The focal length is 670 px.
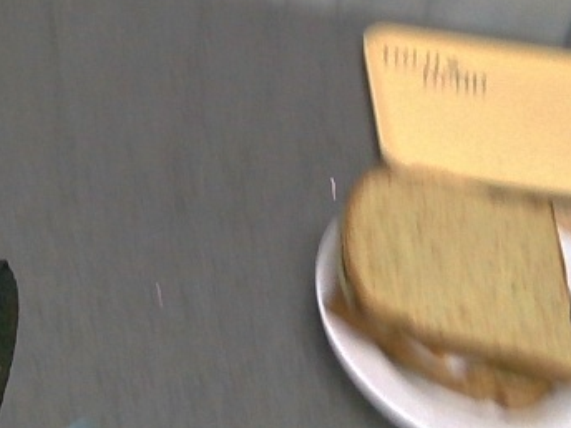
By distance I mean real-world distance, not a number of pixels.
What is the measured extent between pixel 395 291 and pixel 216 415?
11.6cm

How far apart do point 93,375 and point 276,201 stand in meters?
0.187

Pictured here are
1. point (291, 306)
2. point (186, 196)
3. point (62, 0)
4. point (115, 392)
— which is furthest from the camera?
point (62, 0)

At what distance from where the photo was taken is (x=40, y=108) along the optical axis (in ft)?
1.705

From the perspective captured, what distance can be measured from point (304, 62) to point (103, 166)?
245 millimetres

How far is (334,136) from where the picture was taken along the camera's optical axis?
55.8 centimetres

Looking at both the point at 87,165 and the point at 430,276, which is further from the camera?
the point at 87,165

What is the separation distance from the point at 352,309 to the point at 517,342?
8.7cm

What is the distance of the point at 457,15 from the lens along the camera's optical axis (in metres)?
0.727

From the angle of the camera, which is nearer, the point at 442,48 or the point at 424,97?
the point at 424,97

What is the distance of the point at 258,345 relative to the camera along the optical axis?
1.296 ft

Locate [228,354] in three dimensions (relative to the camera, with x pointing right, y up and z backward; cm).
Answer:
(-3.4, -8.1, -38.8)

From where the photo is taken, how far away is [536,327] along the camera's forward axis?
1.230 ft

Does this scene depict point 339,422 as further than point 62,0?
No

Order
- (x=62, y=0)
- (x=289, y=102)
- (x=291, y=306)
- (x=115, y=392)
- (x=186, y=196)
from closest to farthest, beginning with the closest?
(x=115, y=392) → (x=291, y=306) → (x=186, y=196) → (x=289, y=102) → (x=62, y=0)

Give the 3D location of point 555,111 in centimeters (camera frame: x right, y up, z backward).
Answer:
(25.3, 9.7, -64.1)

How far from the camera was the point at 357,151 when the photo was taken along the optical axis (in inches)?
21.57

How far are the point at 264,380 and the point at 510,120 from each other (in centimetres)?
36.8

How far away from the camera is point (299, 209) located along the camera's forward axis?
0.486 meters

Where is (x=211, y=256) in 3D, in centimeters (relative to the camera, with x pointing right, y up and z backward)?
(-4.9, -2.8, -43.9)

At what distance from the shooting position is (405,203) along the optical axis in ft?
1.282

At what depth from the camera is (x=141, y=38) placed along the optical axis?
619 millimetres

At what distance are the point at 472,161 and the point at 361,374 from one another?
0.860ft
